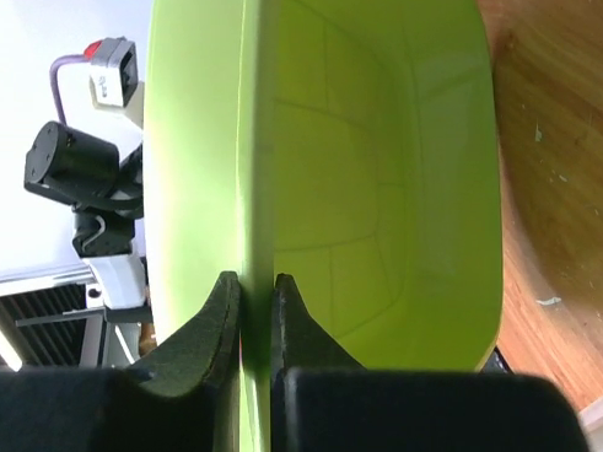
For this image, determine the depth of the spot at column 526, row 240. 41.7 cm
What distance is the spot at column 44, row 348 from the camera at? 360.4 cm
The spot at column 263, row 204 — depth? 12.9 cm
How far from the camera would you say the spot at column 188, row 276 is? 15.3 cm
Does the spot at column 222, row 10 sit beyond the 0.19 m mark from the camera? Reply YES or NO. NO
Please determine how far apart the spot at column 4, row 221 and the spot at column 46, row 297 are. 301.8 cm
